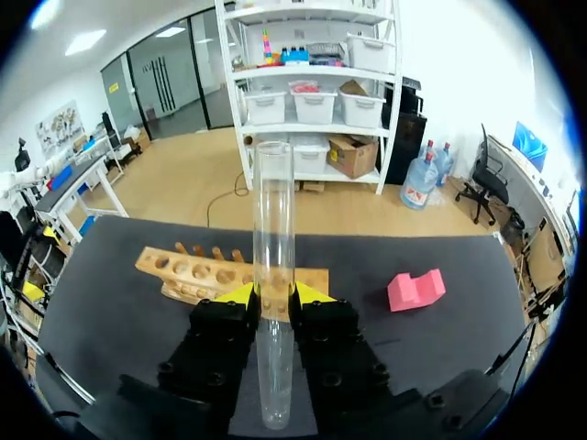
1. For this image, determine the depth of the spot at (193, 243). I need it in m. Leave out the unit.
0.331
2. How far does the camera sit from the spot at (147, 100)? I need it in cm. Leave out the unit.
266.9
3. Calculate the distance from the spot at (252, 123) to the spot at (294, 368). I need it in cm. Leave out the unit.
139.9
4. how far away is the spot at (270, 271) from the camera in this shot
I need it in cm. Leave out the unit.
9.6
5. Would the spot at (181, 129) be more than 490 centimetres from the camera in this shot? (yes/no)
no
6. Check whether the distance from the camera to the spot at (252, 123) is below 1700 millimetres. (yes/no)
yes
